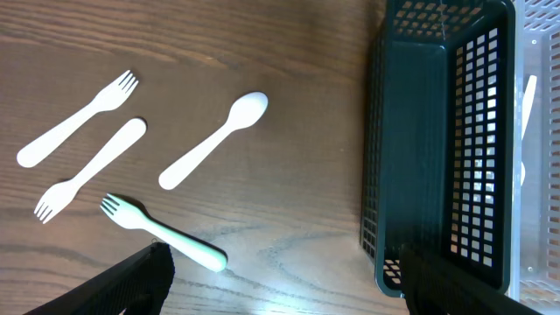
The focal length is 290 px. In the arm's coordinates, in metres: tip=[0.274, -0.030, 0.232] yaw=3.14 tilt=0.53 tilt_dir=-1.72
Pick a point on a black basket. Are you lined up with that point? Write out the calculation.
Black basket: pixel (438, 165)
Where the gripper would land: (264, 199)
Offset right in the image ≈ 0.214 m
Offset up in the image ≈ 0.041 m
Image right, in the arm's axes = (cos(yaw), sin(yaw)) = (cos(3.14), sin(3.14)) = (-1.000, 0.002)
Image up, in the arm's axes = (-sin(yaw), cos(yaw)) = (-0.002, -1.000)
Move = offset right × image right + offset up × image up = 0.214 × (-1.000, 0.002) + 0.041 × (-0.002, -1.000) = (-0.214, -0.041) m
New position = tip + move = (0.274, -0.030) + (-0.214, -0.041) = (0.060, -0.071) m
Length of the move = √((-0.214)² + (-0.041)²) = 0.218 m
Lined up (within 0.02 m)? 0.218 ≥ 0.02, so no
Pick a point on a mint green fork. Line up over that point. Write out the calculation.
Mint green fork: pixel (127, 215)
Where the gripper would land: (264, 199)
Offset right in the image ≈ -0.154 m
Offset up in the image ≈ -0.017 m
Image right, in the arm's axes = (cos(yaw), sin(yaw)) = (cos(3.14), sin(3.14)) = (-1.000, 0.002)
Image up, in the arm's axes = (-sin(yaw), cos(yaw)) = (-0.002, -1.000)
Move = offset right × image right + offset up × image up = -0.154 × (-1.000, 0.002) + (-0.017) × (-0.002, -1.000) = (0.154, 0.017) m
New position = tip + move = (0.274, -0.030) + (0.154, 0.017) = (0.428, -0.013) m
Length of the move = √(0.154² + 0.017²) = 0.155 m
Already lined up (within 0.02 m)? 0.155 ≥ 0.02, so no
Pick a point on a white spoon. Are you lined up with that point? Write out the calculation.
White spoon: pixel (248, 109)
Where the gripper would land: (264, 199)
Offset right in the image ≈ -0.020 m
Offset up in the image ≈ 0.105 m
Image right, in the arm's axes = (cos(yaw), sin(yaw)) = (cos(3.14), sin(3.14)) = (-1.000, 0.002)
Image up, in the arm's axes = (-sin(yaw), cos(yaw)) = (-0.002, -1.000)
Move = offset right × image right + offset up × image up = -0.020 × (-1.000, 0.002) + 0.105 × (-0.002, -1.000) = (0.020, -0.105) m
New position = tip + move = (0.274, -0.030) + (0.020, -0.105) = (0.294, -0.135) m
Length of the move = √(0.020² + (-0.105)²) = 0.107 m
Lined up (within 0.02 m)? 0.107 ≥ 0.02, so no
